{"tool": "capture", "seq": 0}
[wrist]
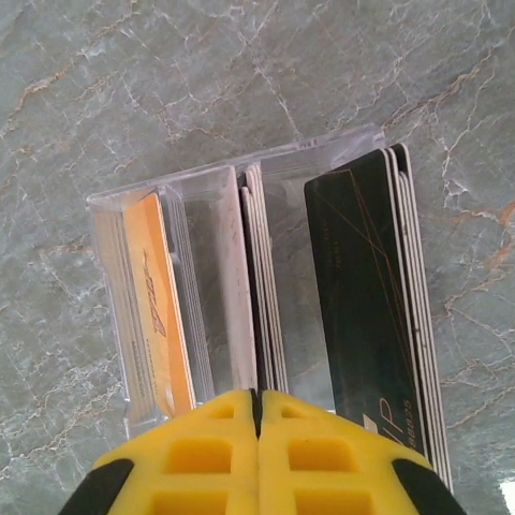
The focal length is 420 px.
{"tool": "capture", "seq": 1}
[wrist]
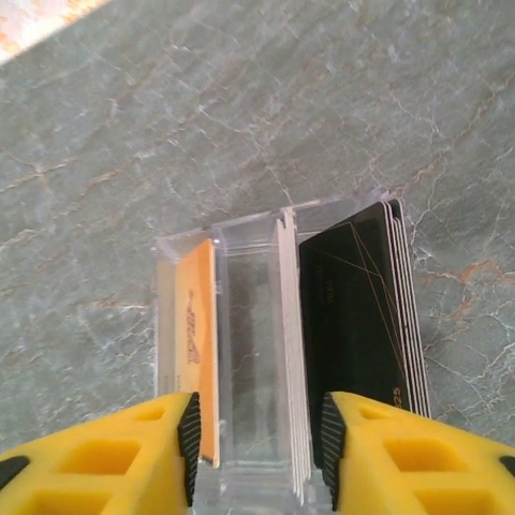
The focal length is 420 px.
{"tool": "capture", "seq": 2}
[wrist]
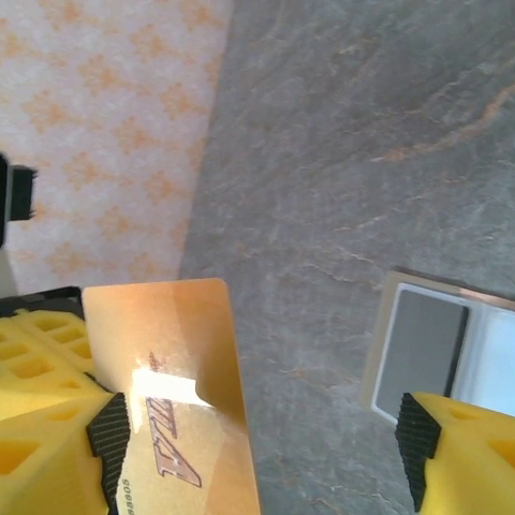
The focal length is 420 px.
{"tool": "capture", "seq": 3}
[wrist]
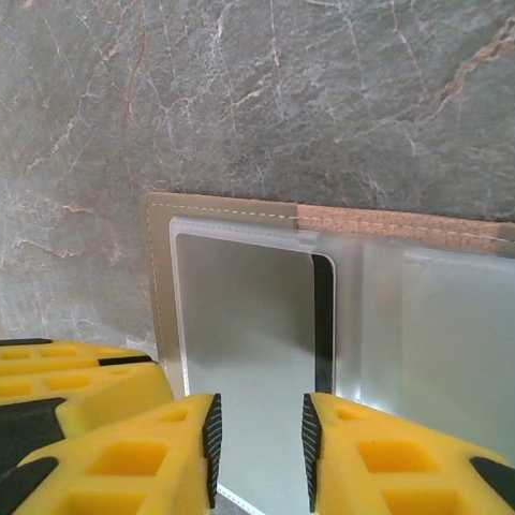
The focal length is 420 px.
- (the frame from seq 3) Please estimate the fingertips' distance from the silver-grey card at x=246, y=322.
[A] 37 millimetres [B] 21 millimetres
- A
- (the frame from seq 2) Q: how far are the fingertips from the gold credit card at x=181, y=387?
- 21 millimetres
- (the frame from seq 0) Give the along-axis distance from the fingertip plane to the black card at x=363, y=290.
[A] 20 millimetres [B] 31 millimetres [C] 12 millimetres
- B
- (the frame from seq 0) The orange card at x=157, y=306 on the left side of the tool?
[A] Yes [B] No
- A
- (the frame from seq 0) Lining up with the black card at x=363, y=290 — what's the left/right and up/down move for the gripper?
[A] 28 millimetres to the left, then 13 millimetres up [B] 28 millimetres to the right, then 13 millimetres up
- B
